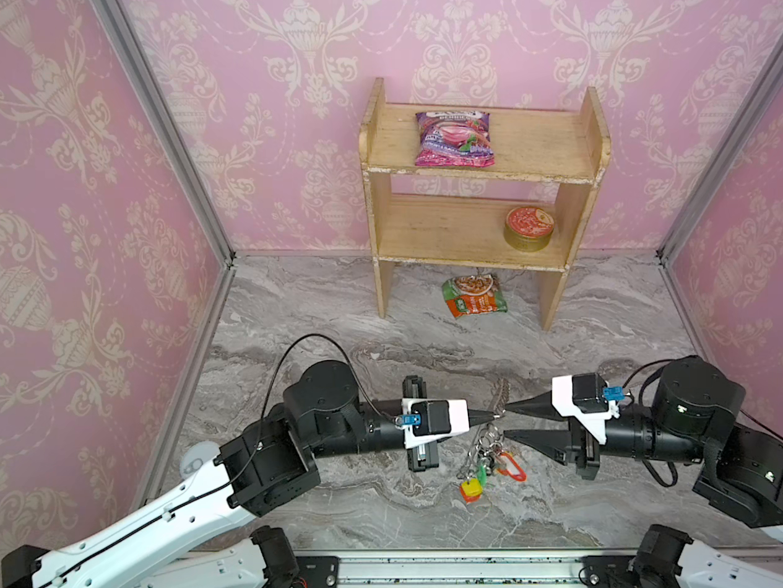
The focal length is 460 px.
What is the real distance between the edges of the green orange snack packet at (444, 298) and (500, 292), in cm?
13.9
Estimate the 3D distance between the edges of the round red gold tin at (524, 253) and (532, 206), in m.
0.103
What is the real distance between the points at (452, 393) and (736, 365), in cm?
62.1
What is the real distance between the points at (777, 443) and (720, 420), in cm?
8.9
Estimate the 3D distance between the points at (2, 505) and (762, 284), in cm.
132.4
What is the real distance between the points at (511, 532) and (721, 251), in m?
0.786
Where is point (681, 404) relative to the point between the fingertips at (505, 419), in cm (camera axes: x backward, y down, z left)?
11.9, -4.6, -14.2
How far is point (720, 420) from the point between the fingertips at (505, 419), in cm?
21.6
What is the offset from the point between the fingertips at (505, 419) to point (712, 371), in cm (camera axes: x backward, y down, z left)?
10.5, -7.4, -17.9
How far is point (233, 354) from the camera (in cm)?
103.5
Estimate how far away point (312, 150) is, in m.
1.041
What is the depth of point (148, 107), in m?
0.920
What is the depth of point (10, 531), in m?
0.622
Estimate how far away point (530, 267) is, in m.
0.916
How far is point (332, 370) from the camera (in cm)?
45.2
